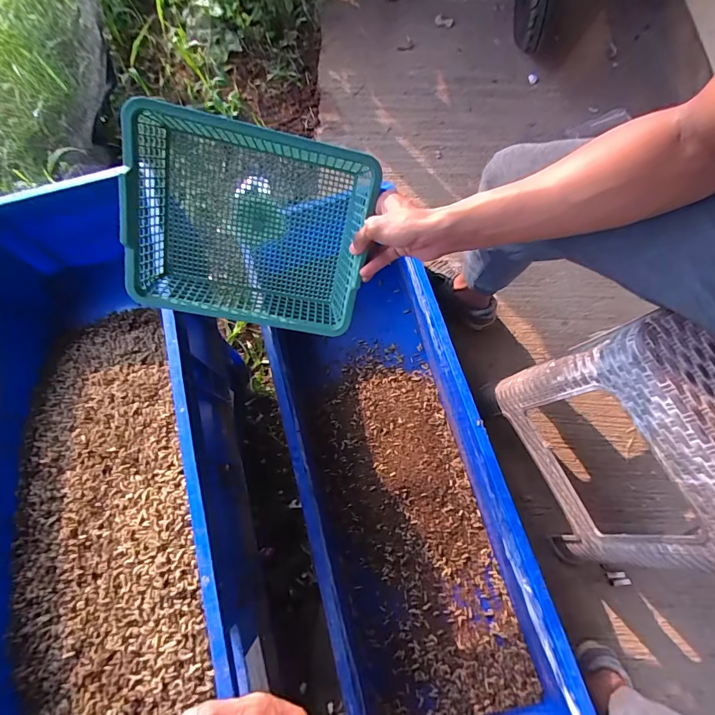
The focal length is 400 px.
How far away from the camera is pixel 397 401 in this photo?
2.835 ft

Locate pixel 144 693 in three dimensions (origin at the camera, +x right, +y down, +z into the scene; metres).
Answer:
(-0.272, 0.430, 0.513)

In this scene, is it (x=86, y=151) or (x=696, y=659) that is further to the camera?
(x=86, y=151)

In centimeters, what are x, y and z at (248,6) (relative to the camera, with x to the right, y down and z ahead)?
(-32.5, -104.5, 119.2)

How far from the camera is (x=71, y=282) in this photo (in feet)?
2.492

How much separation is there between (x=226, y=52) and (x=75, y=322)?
3.182 feet

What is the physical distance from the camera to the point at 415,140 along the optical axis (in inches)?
43.63

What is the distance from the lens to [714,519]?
416 millimetres

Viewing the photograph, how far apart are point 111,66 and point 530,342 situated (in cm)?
136.9

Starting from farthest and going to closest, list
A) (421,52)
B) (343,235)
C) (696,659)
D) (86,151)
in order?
(421,52) → (86,151) → (696,659) → (343,235)

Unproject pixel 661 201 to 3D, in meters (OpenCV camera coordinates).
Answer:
(0.274, -0.140, 0.362)

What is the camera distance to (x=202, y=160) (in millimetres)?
509

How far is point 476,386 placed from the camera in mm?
880

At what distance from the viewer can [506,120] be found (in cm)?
111.8

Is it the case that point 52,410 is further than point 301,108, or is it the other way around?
point 301,108

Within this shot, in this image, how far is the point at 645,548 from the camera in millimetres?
536

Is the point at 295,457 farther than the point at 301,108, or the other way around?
the point at 301,108

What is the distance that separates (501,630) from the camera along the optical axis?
2.406 ft

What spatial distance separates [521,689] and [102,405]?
85.9cm

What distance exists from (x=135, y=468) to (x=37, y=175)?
0.864 meters

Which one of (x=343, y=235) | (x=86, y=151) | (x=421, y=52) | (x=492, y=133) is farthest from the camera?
(x=421, y=52)

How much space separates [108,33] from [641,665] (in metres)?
1.960

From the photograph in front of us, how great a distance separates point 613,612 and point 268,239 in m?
0.905
